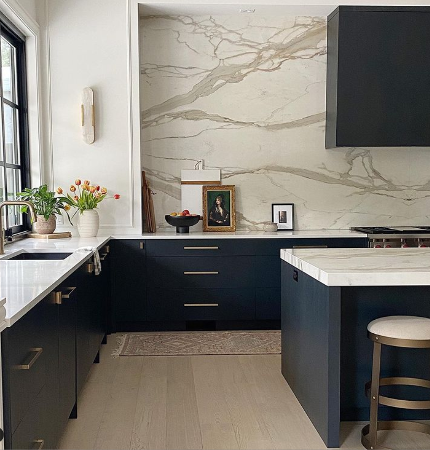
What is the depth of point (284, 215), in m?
5.19
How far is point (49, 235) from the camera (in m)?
4.29
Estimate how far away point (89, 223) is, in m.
4.51
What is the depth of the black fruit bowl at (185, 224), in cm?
480.1
